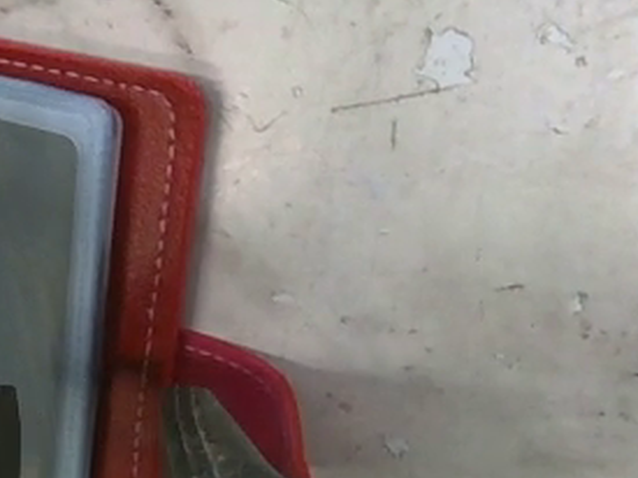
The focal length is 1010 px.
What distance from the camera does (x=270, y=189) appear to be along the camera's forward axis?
150 millimetres

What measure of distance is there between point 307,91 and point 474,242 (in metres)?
0.031

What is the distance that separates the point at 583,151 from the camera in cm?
13.8

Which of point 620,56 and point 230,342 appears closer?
point 620,56

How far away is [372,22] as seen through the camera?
14.0cm

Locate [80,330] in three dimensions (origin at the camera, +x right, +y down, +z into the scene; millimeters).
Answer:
(-37, 14, 153)

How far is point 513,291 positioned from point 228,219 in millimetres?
42

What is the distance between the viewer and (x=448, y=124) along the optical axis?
141mm

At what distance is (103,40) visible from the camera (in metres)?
0.151

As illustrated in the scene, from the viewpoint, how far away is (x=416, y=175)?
14.5cm

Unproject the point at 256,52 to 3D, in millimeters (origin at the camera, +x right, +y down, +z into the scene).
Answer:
(-9, -27, 145)

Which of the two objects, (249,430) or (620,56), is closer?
(620,56)

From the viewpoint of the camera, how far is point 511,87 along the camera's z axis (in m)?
0.138

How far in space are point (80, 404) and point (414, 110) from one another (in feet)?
0.227

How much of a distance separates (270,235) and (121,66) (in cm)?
3.4

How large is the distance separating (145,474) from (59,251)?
0.043 m

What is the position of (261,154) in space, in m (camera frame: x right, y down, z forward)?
(-0.009, -0.012, 0.150)

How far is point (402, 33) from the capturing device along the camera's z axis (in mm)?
140

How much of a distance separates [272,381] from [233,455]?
48 mm

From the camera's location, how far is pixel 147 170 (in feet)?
0.485
